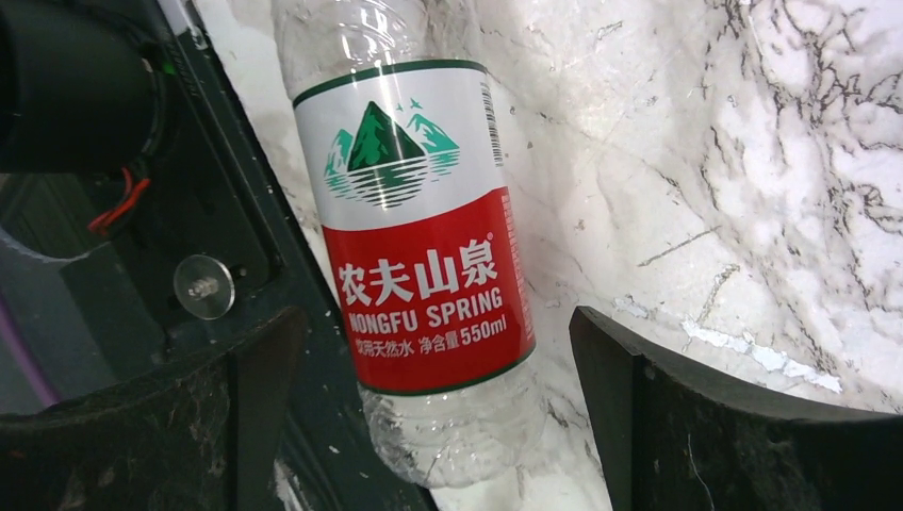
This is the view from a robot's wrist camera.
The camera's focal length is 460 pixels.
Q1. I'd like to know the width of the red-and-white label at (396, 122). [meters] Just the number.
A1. 0.056

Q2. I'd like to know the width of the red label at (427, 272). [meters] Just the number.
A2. 0.056

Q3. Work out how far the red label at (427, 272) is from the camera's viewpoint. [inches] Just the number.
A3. 5.0

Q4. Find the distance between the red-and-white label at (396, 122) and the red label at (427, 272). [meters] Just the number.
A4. 0.041

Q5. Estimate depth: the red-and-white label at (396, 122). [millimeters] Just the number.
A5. 121

